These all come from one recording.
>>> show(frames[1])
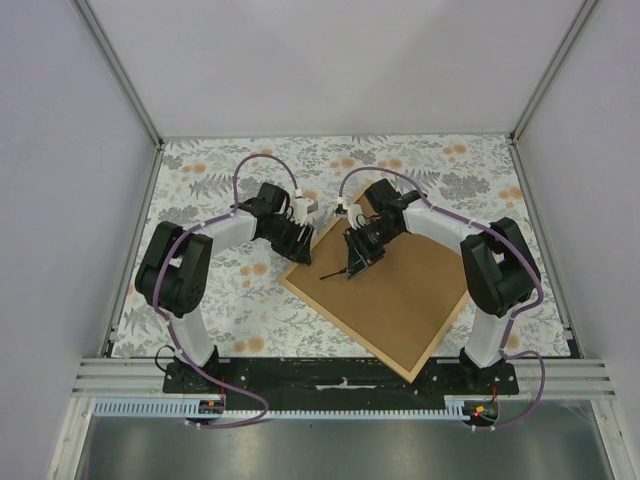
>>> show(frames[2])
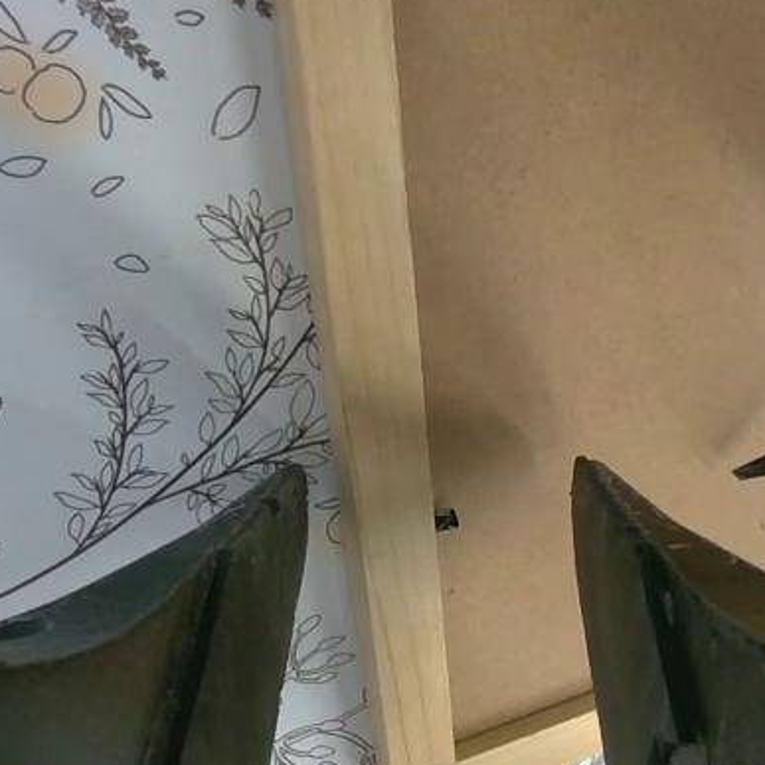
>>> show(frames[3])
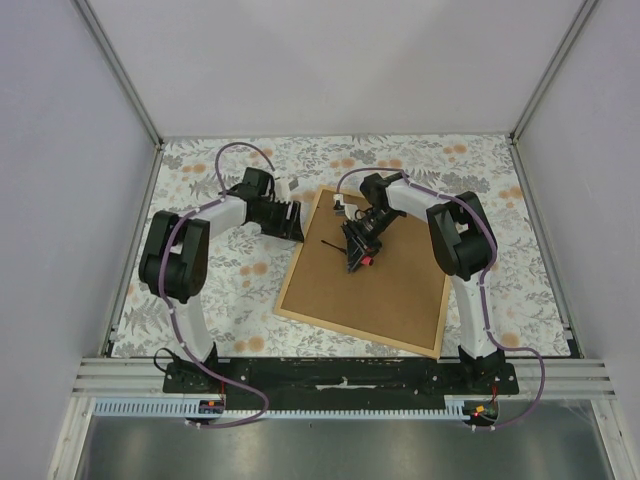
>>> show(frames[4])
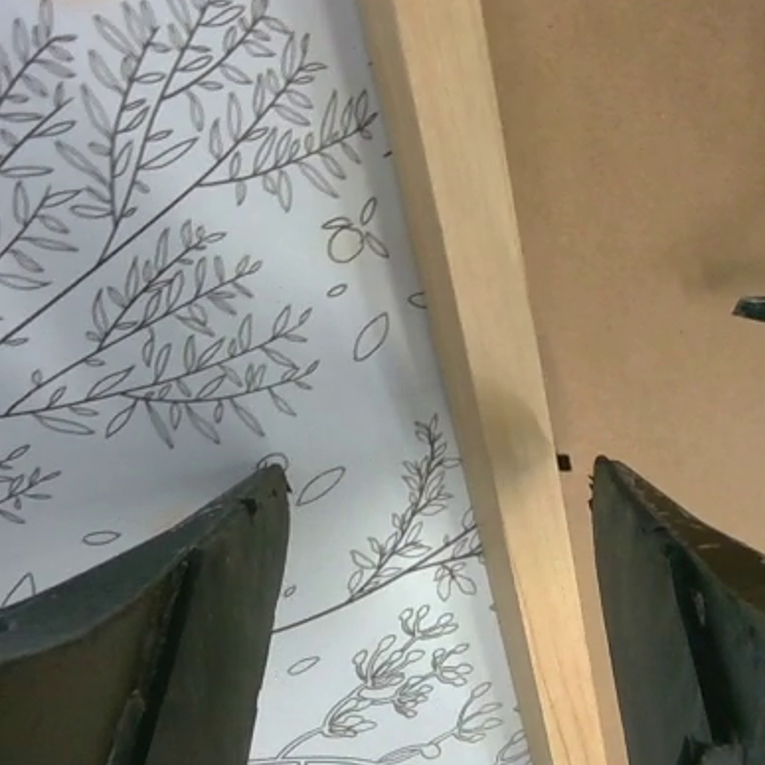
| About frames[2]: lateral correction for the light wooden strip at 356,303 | Left. |
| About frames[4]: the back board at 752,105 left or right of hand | Right. |
